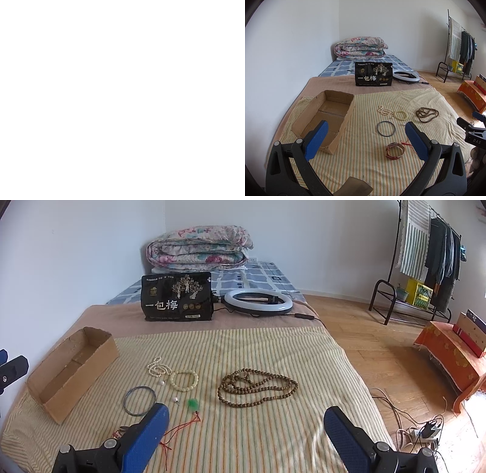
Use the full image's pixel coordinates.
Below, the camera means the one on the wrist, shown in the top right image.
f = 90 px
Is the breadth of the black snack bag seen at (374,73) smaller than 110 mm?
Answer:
Nope
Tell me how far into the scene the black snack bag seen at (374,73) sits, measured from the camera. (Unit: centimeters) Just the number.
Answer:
55.9
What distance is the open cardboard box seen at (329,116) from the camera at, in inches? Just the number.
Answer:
14.4
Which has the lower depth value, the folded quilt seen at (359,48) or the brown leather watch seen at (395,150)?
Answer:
brown leather watch
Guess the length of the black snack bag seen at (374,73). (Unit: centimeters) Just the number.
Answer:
23.5
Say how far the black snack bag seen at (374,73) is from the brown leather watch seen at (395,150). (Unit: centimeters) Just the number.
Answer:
43.9
